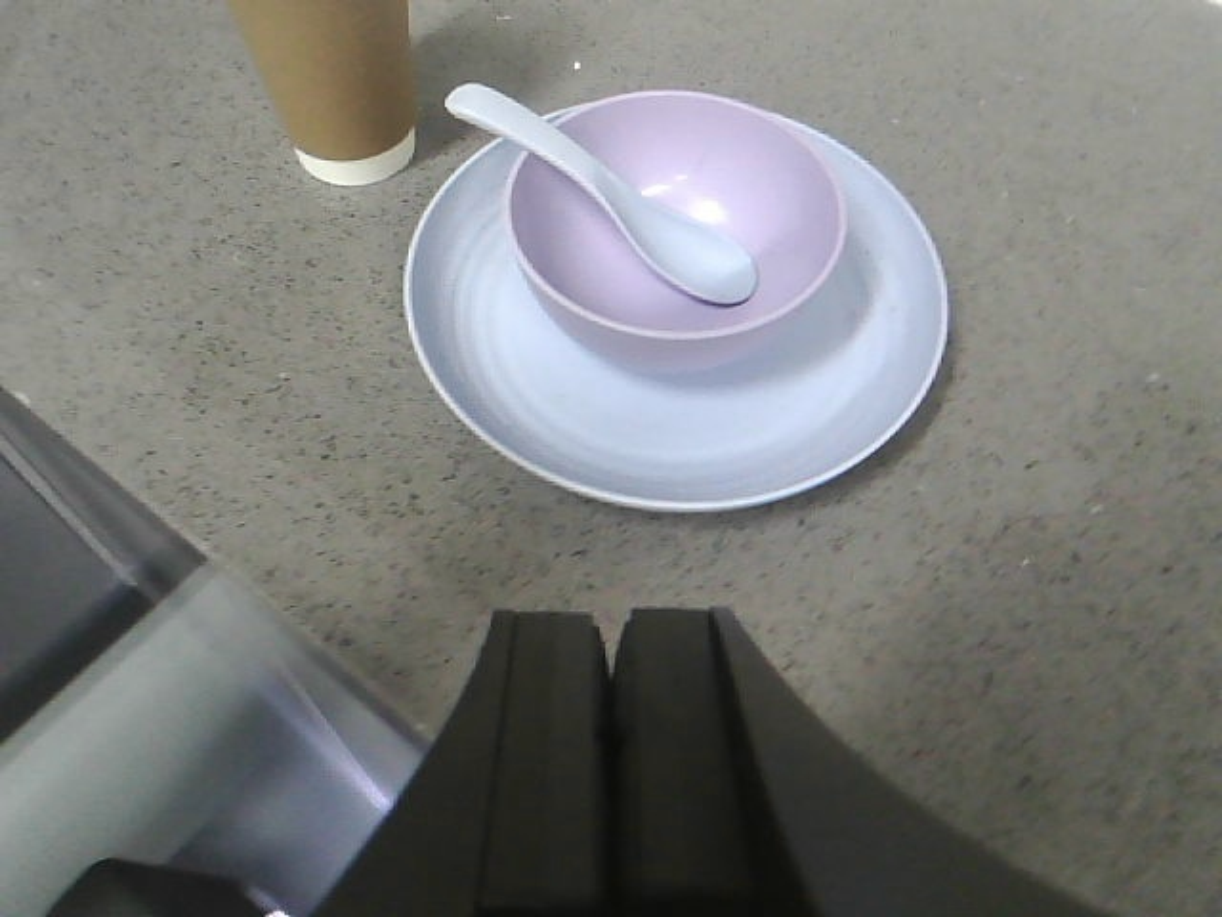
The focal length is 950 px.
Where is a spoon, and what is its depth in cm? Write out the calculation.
Location: (611, 188)
Opposite edges: (450, 91), (748, 295)
Size in the image = sqrt((748 - 450)**2 + (295 - 91)**2) = 361 px
Physical size ~ 14.8 cm
Depth = focal length * physical size / size in the image = 950 * 14.8 / 361 = 38.9 cm
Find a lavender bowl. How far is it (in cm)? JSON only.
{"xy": [573, 260], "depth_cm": 40.8}
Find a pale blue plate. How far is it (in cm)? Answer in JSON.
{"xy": [575, 409], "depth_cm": 38.3}
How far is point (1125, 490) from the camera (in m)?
0.376
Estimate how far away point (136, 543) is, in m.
0.355
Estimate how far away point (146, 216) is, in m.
0.450
